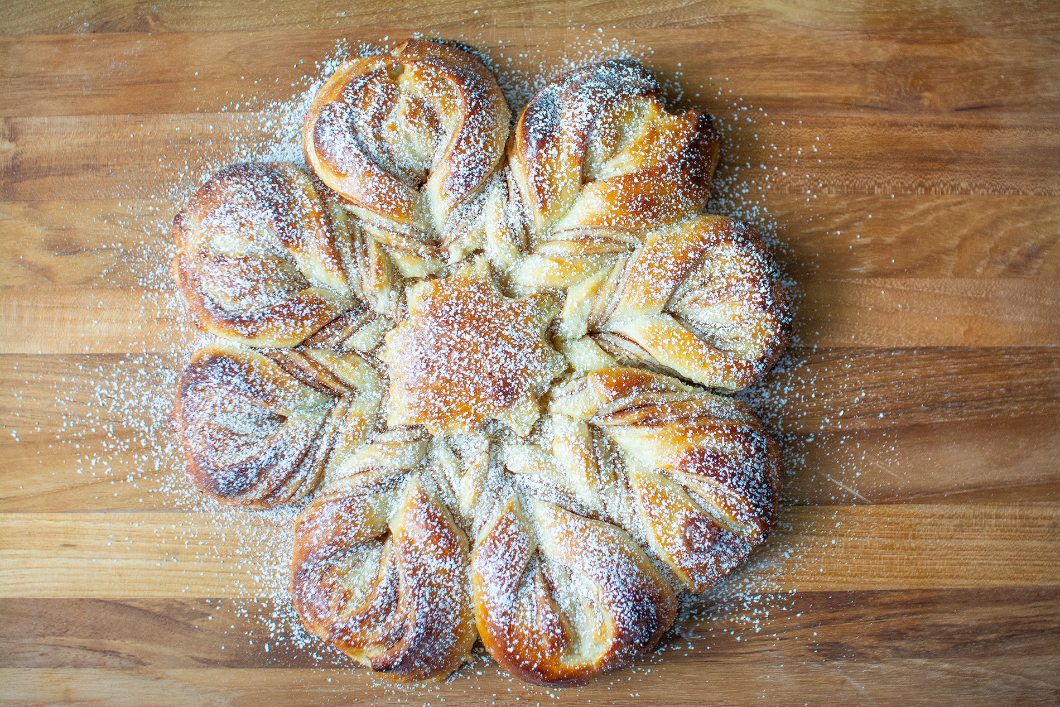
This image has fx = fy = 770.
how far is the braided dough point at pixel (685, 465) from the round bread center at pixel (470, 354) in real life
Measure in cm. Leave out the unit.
10.9
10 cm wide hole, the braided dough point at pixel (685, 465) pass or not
yes
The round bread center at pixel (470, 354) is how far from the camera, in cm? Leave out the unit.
34.5
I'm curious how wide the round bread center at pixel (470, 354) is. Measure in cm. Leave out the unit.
8.1
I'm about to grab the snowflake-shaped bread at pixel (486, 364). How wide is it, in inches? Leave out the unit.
11.9
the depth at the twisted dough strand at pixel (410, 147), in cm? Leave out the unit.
35.9
